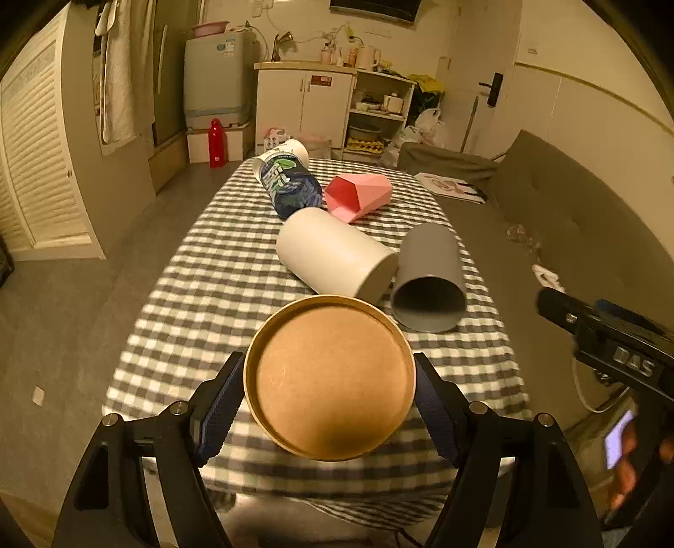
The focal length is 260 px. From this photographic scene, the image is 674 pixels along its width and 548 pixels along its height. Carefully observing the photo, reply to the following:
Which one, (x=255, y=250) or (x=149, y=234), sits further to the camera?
(x=149, y=234)

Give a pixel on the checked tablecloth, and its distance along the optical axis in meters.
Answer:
[202, 295], 0.236 meters

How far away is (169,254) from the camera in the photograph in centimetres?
100.2

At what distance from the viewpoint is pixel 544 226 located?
755mm

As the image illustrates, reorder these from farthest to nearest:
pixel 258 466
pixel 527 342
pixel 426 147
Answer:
pixel 426 147 → pixel 527 342 → pixel 258 466

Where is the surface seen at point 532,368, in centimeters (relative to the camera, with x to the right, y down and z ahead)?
(48.9, 19.0, 45.4)

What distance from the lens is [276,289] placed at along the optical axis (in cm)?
25.5

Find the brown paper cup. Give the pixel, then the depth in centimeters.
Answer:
(331,380), 10.7 centimeters

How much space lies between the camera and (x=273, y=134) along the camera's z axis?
167.3cm

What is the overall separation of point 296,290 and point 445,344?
157mm

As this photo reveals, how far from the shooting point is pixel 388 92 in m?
1.696

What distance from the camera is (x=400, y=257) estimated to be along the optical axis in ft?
0.815

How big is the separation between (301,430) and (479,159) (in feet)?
4.842

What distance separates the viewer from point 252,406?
0.309 feet

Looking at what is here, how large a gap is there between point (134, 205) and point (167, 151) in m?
0.577

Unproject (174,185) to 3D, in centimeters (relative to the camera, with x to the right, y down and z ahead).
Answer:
(-105.6, -70.9, 145.8)

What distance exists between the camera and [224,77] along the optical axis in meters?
1.278

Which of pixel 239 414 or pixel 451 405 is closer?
pixel 451 405

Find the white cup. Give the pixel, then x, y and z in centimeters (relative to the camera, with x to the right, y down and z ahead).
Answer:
(337, 257), at (0.8, -2.4, 20.7)

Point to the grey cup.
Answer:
(430, 283)

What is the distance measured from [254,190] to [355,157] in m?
1.848
